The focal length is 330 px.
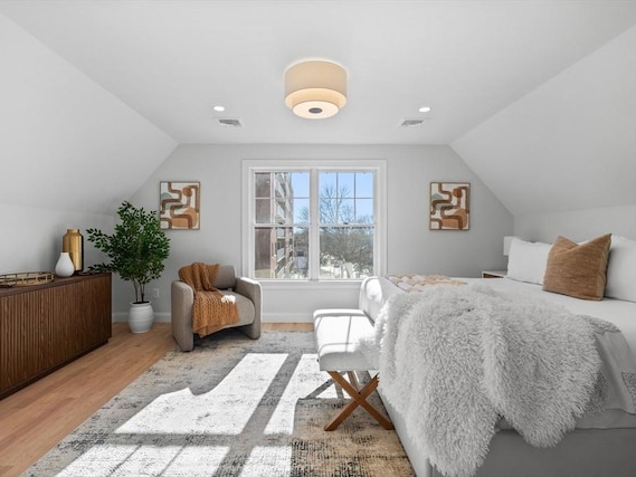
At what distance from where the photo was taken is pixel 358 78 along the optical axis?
2.64 m

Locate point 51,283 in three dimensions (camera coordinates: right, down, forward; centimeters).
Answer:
(-237, 40, 283)

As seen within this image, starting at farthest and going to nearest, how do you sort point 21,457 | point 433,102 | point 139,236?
point 139,236, point 433,102, point 21,457

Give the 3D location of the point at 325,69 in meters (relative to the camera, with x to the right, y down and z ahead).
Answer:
(0.05, -1.15, 2.23)

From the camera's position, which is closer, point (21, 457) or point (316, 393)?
point (21, 457)

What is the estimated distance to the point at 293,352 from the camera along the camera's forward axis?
3300 millimetres

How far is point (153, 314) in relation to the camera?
4134 millimetres

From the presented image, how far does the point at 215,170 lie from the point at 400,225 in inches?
105

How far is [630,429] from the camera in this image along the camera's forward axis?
4.85 ft

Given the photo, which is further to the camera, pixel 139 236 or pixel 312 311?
pixel 312 311

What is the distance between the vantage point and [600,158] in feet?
9.36

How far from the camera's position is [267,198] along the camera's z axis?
15.1ft

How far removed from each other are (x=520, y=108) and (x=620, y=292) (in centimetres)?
176

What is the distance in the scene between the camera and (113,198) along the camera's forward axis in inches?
163

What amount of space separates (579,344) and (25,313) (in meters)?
3.57

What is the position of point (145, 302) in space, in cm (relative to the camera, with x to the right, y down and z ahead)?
(-215, 79, 401)

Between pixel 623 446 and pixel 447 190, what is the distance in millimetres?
3477

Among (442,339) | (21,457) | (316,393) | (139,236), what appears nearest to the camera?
(442,339)

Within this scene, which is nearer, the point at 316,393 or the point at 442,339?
the point at 442,339

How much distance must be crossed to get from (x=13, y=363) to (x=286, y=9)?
311 centimetres

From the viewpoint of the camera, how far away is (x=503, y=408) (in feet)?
4.21

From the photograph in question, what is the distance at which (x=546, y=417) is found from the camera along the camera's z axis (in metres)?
1.33

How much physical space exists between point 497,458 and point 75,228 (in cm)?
435
